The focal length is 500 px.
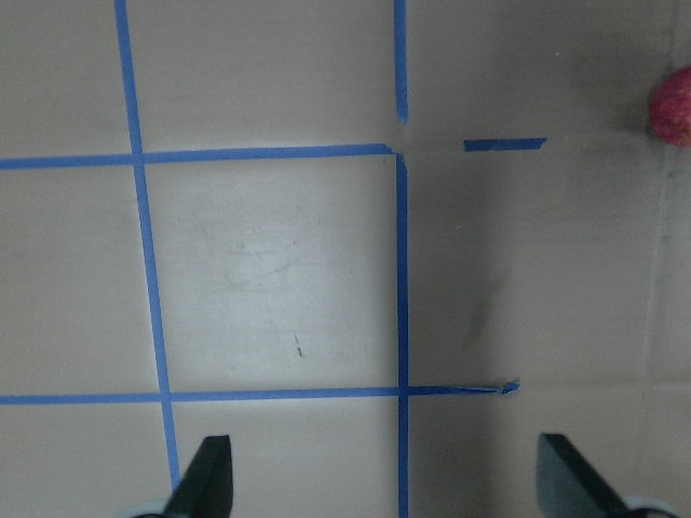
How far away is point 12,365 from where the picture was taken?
1.644ft

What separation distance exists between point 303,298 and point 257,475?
0.664 ft

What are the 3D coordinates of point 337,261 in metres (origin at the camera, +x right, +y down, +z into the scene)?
(-0.012, 0.003, 0.474)

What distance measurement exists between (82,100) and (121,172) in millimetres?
69

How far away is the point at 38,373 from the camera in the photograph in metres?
0.503

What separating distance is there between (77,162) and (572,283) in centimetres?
47.6

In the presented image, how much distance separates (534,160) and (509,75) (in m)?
0.078

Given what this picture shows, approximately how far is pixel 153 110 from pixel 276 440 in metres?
0.344

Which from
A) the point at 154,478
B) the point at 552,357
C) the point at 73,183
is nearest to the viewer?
the point at 73,183

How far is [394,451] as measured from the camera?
518 millimetres

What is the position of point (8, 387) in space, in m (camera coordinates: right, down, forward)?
(-0.349, 0.133, 0.507)

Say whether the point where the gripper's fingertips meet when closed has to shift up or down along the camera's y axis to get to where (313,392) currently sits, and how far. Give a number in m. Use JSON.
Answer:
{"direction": "down", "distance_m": 0.077}

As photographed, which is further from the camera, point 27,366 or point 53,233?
point 27,366

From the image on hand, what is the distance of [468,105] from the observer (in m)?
0.441

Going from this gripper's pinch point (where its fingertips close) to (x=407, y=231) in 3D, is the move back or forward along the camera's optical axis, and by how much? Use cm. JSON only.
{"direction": "forward", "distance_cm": 30.7}

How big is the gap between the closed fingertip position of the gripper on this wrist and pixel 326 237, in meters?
0.320

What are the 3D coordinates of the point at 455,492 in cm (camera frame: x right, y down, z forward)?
(11.1, 24.9, 52.9)

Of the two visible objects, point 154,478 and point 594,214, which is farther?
point 154,478

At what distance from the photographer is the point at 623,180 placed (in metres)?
0.455

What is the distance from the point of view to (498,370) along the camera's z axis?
49.7cm

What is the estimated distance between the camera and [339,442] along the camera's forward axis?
20.34 inches

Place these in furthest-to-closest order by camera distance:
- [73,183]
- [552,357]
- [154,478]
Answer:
[154,478] → [552,357] → [73,183]

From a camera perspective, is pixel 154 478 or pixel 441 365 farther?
pixel 154 478

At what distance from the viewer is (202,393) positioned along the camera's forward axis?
50.6cm

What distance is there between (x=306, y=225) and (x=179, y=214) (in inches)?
4.65

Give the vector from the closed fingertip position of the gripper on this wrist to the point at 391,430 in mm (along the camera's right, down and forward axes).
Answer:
(30, 118, 352)

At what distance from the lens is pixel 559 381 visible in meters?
0.499
